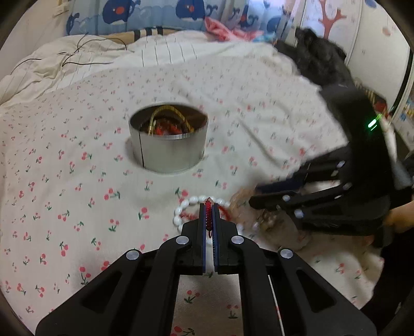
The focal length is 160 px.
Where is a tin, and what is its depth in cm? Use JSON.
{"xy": [168, 152], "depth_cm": 16.4}
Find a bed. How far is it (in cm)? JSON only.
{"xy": [77, 155], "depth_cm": 17.5}
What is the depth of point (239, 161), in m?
0.211
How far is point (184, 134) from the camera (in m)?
0.158
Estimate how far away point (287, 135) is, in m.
0.254
